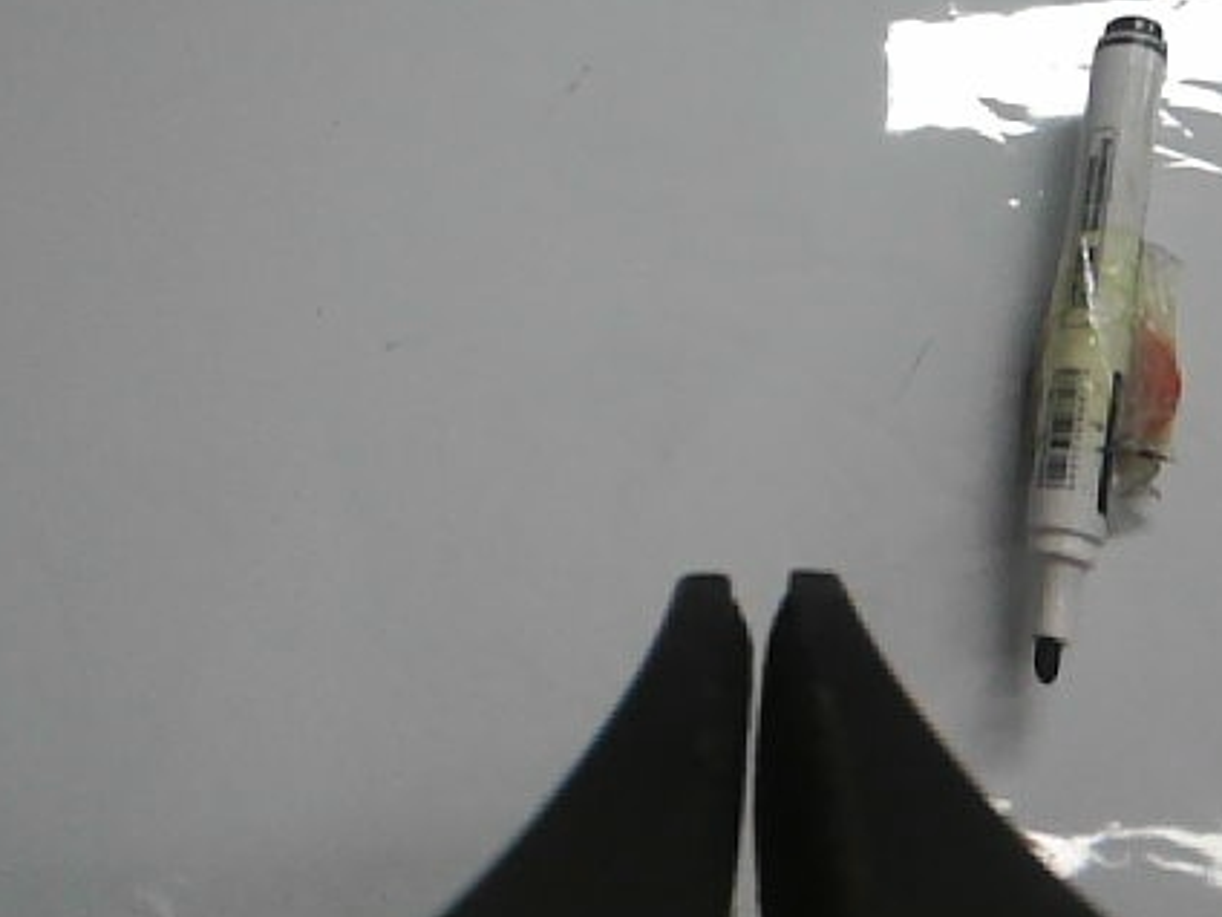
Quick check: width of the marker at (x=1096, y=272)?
about 1.6 centimeters
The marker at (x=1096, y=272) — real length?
about 13.6 centimeters
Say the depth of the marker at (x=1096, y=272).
about 28.2 centimeters
